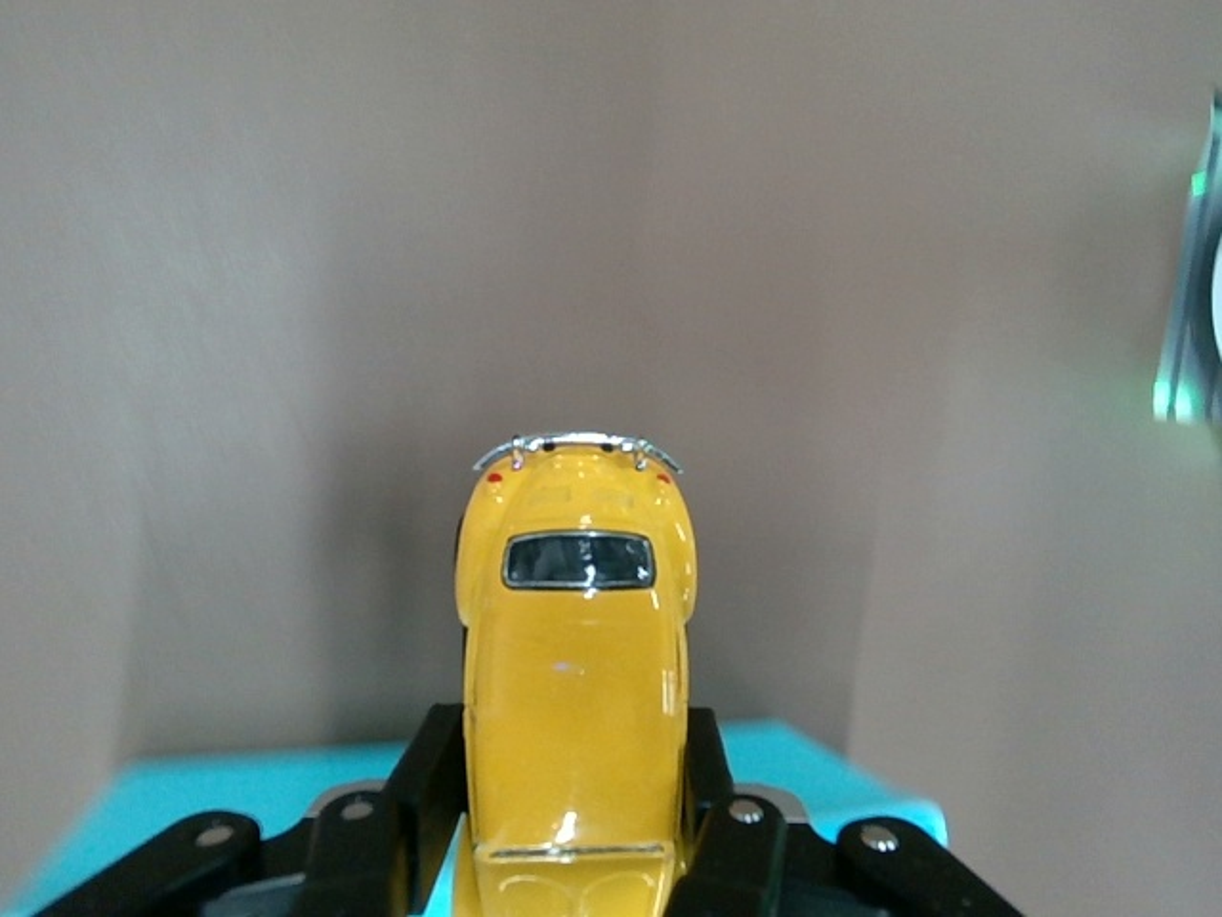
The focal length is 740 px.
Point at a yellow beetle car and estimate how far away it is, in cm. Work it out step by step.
Position in the image: (575, 564)
Endpoints: (464, 675), (686, 675)
Size in pixels = 686 - 464 = 222 px
Actual size ~ 4.0 cm
Depth = focal length * actual size / size in pixels = 740 * 4.0 / 222 = 13.3 cm
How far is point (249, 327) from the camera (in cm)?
27.6
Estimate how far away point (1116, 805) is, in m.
0.48
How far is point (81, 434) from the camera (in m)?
0.26
